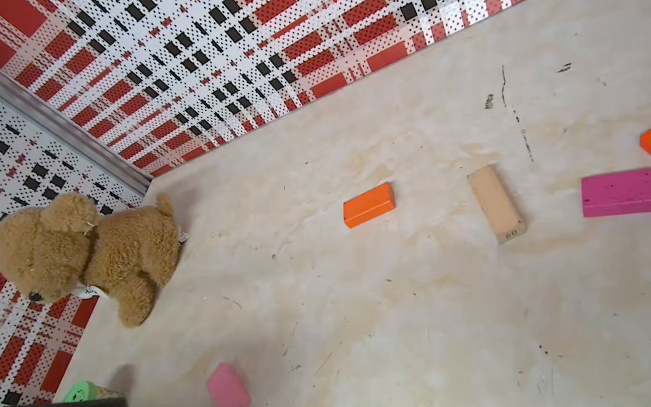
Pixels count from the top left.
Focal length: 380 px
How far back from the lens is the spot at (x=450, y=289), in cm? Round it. 34
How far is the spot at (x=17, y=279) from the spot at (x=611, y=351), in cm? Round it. 66
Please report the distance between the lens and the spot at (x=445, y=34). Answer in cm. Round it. 58
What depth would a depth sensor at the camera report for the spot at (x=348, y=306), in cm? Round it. 39
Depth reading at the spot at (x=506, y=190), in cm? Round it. 36
